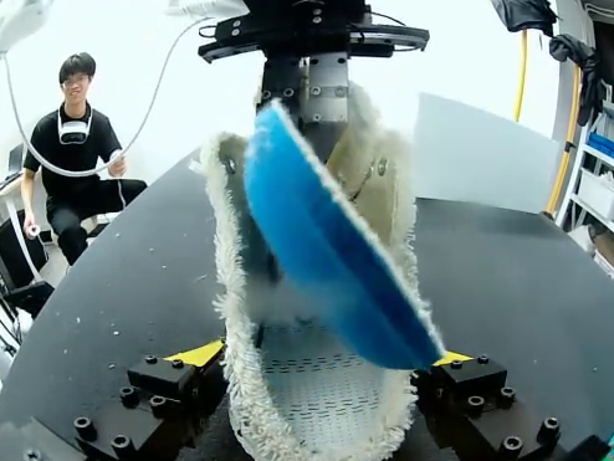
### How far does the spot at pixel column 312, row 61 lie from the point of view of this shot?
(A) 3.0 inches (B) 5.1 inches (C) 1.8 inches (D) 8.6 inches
(B)

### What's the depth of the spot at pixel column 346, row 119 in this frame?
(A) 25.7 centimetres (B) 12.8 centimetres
(B)

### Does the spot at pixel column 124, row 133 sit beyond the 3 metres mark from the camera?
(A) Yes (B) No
(B)

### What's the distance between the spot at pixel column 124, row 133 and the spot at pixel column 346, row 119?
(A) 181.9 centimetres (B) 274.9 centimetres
(A)

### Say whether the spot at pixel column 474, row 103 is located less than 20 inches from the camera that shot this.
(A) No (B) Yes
(A)

